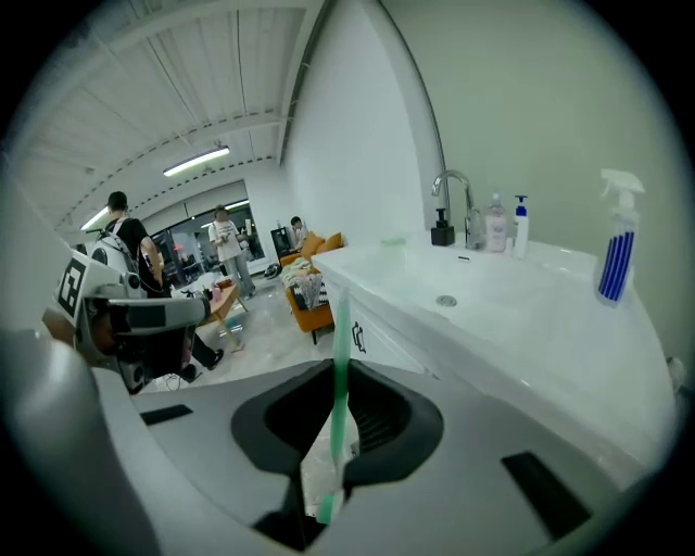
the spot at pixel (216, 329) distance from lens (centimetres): 184.2
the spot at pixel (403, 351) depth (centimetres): 33.3
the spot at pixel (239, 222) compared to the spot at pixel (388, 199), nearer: spot at pixel (388, 199)
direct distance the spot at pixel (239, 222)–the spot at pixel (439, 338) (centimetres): 464.5
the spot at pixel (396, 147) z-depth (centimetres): 65.8
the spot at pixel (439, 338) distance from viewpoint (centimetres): 17.5
